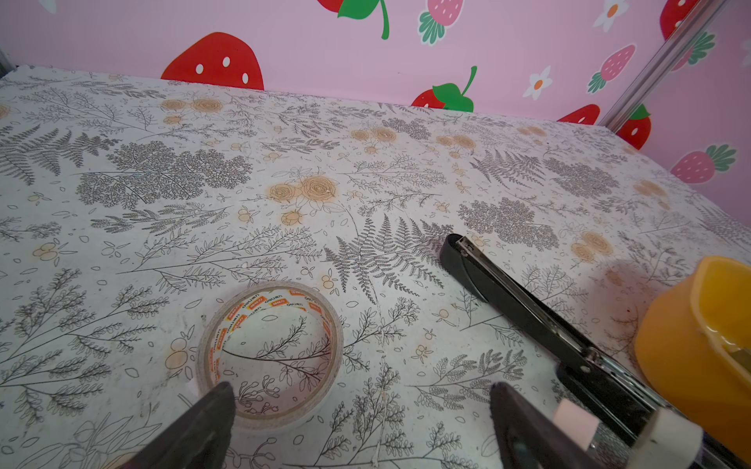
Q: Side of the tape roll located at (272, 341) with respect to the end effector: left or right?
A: left
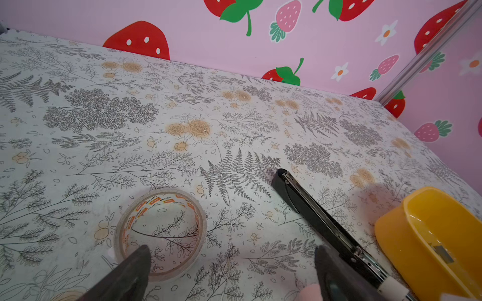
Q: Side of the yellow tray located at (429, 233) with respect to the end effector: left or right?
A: right
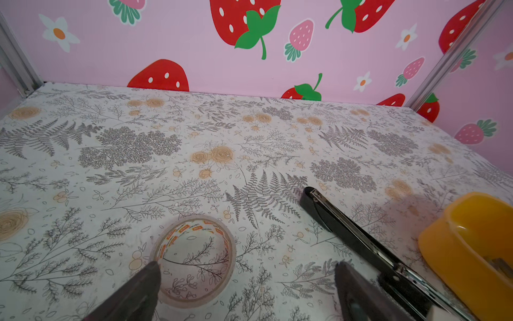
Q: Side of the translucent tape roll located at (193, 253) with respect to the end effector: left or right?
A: left
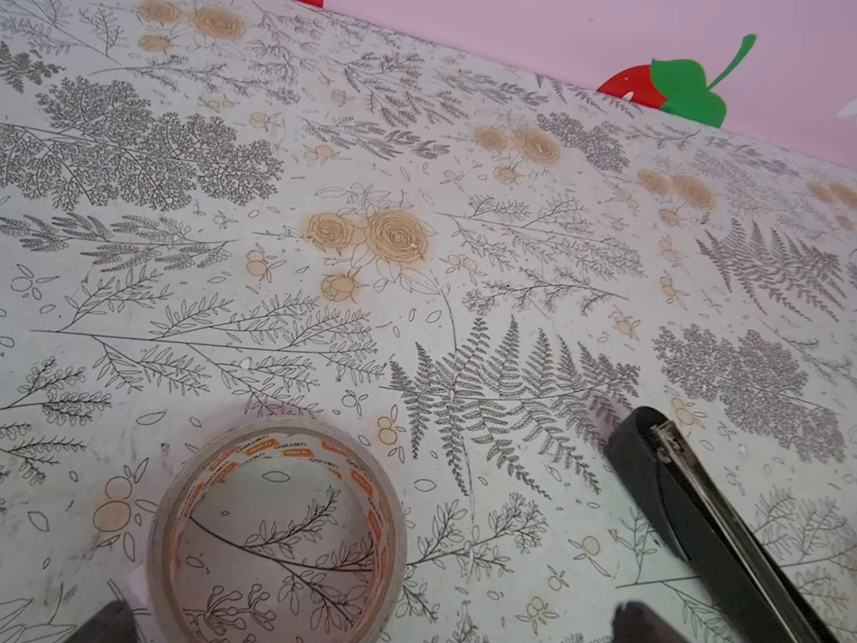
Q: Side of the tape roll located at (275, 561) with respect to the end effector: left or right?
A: left
